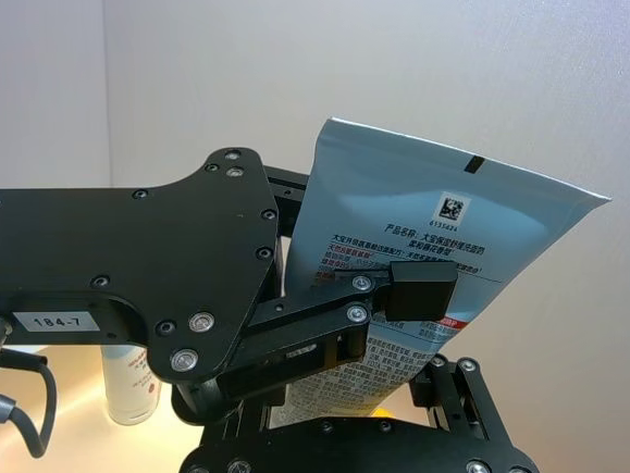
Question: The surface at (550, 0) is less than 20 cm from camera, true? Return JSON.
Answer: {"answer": false}

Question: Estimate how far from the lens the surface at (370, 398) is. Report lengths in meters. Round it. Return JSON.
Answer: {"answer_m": 0.15}

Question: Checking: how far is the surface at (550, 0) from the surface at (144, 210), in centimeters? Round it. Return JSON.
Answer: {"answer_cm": 29}

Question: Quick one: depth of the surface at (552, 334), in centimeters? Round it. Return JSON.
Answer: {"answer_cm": 35}

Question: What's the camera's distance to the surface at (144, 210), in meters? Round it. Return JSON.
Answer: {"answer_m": 0.13}

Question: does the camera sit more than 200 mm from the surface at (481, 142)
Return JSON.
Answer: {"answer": true}

